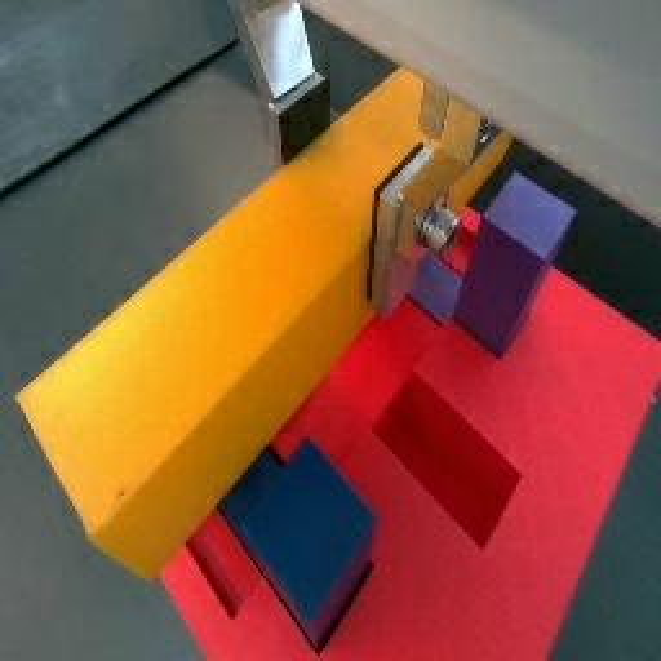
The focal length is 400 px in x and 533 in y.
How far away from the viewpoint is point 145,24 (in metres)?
0.407

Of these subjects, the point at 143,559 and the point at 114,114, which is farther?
the point at 114,114

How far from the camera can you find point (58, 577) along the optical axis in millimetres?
217

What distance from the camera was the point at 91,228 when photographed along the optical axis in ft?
1.101

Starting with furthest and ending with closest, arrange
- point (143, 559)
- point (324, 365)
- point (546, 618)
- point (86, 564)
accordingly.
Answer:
point (86, 564) → point (546, 618) → point (324, 365) → point (143, 559)

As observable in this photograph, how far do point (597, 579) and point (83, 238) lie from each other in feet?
1.297

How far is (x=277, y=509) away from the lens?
4.79 inches

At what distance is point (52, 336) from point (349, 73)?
333 millimetres

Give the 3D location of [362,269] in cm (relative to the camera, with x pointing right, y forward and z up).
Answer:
(1.2, 12.3, 1.4)

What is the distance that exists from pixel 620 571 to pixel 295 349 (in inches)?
8.41

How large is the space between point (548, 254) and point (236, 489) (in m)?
0.158

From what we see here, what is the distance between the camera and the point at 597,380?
20.0 cm

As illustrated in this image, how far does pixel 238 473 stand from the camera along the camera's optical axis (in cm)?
12.0

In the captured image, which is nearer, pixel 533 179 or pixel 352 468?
pixel 352 468

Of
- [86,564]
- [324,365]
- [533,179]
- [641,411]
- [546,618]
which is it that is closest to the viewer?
[324,365]

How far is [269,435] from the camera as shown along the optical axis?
12.4cm

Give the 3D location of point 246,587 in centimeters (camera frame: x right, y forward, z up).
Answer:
(-3.3, 17.2, -8.3)

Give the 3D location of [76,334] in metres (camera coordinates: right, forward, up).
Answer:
(-0.178, 0.288, -0.002)

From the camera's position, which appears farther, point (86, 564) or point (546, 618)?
point (86, 564)

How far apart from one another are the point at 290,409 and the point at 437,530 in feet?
0.283

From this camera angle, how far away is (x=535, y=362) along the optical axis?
0.673 feet

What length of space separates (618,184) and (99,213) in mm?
378

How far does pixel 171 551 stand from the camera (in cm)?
11.0
